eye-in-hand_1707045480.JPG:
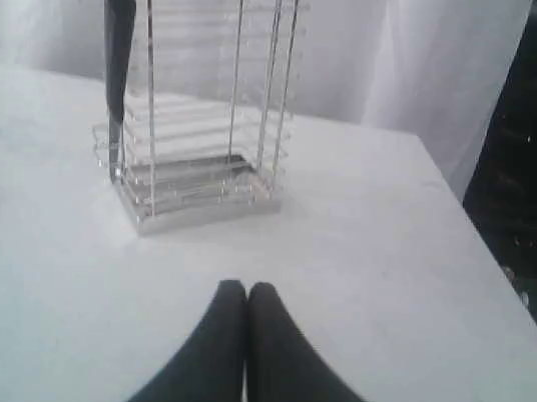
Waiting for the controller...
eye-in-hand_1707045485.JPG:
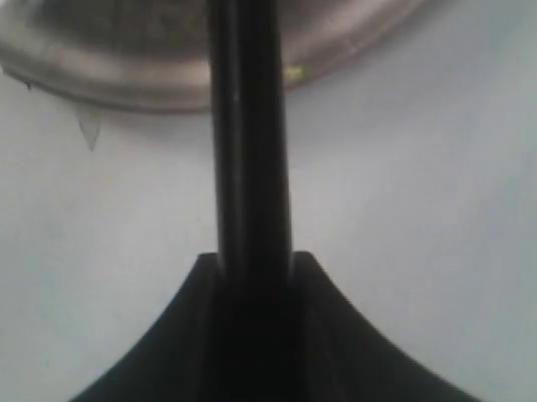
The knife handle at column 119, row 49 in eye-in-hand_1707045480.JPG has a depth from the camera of 38 cm.
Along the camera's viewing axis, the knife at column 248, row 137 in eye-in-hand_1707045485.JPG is 9 cm out.
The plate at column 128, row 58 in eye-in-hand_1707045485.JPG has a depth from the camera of 18 cm.
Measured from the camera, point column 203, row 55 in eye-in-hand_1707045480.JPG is 80 cm away.
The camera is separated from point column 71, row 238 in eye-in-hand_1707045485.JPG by 22 cm.
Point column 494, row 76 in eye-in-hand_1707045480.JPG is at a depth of 83 cm.
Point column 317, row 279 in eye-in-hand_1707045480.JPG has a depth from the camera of 44 cm.
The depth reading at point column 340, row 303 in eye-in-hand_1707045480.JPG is 42 cm.
